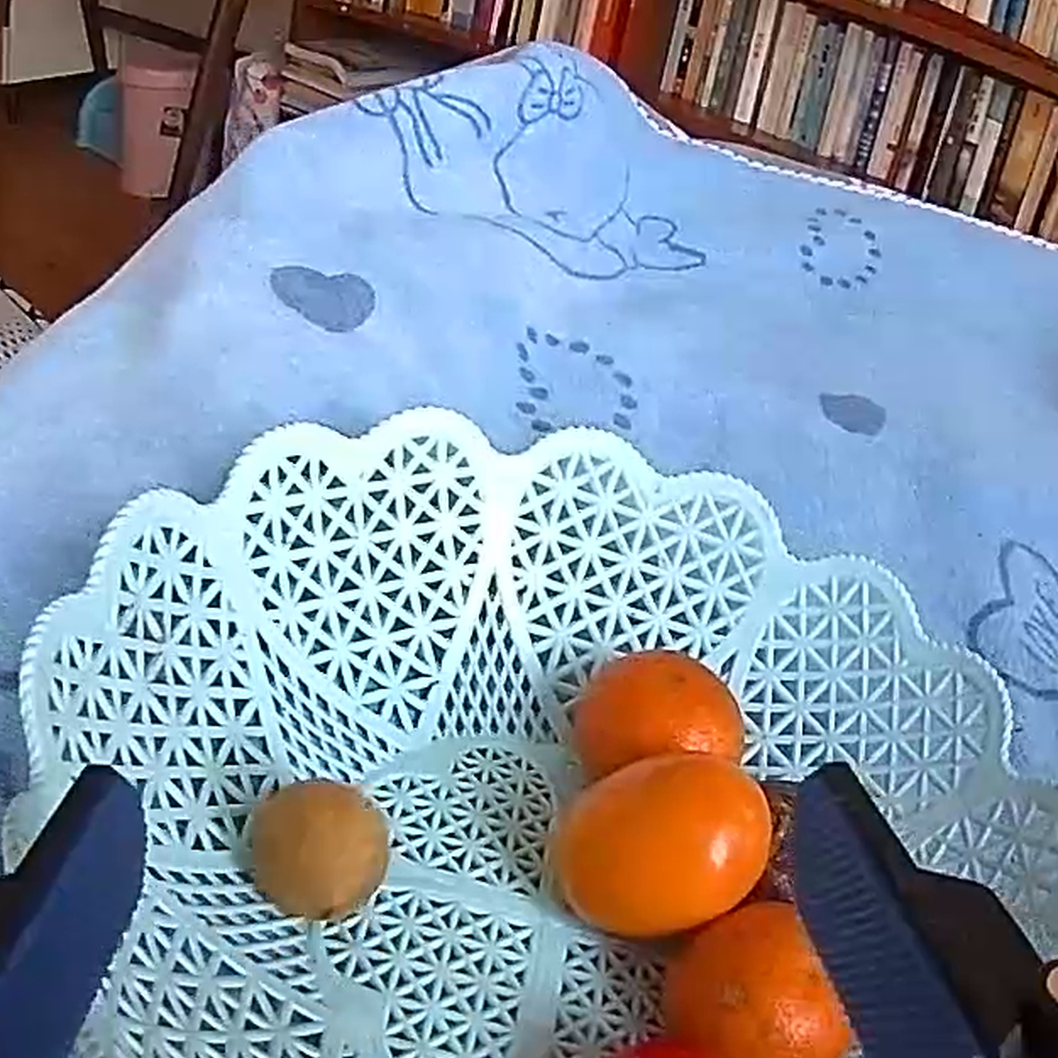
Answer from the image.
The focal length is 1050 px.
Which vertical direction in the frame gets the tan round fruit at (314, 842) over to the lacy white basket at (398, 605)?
Up.
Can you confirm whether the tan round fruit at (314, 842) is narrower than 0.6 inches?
No.
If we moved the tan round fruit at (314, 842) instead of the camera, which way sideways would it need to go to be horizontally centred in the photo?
Right.
